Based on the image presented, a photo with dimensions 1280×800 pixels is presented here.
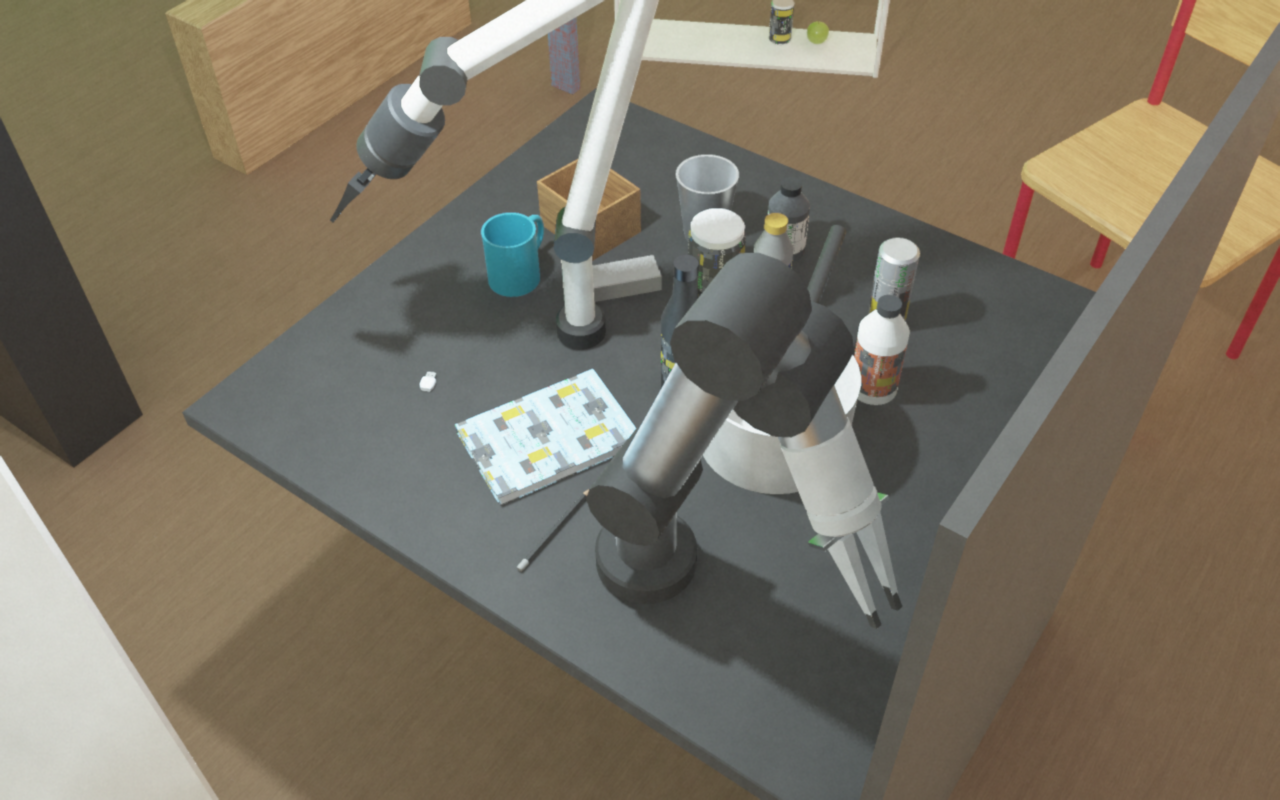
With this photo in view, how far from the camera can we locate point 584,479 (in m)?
1.535

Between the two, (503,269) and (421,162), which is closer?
(503,269)

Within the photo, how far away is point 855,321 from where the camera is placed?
5.640 ft

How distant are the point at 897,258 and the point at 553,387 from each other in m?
0.486

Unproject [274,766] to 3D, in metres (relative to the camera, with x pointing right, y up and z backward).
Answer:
(-0.629, -0.630, -2.093)

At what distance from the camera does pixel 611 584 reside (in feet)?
4.611

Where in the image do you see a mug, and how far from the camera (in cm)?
(516, 261), 171.3 cm

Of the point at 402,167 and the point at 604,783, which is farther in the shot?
the point at 604,783

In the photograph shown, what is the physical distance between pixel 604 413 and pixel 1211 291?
1.900 metres

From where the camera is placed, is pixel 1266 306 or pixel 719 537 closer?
pixel 719 537

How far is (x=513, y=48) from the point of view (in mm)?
1319

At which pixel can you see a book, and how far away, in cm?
(545, 436), 156.2 cm

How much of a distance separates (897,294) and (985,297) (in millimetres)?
182

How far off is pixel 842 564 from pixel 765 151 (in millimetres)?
2175

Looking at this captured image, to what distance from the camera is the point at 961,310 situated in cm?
173.1

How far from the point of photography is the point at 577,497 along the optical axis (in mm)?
1517

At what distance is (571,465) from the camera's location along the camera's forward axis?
5.018 ft

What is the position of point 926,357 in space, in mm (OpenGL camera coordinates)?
(393, 58, -1670)

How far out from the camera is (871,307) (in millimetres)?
1690
